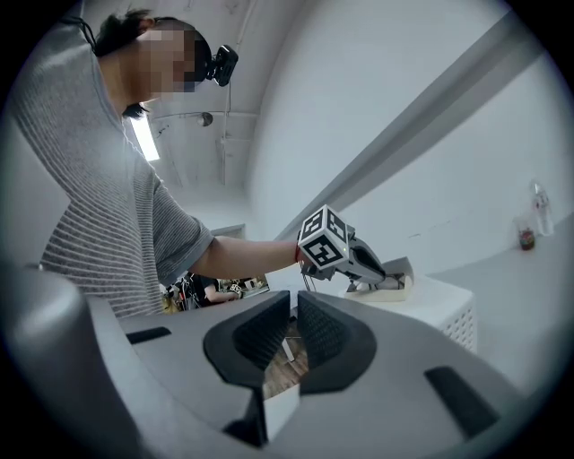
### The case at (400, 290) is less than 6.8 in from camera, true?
No

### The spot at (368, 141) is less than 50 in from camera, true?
Yes

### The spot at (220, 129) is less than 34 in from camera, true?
No

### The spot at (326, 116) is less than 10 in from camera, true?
No

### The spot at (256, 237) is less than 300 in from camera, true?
Yes

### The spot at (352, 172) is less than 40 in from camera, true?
Yes

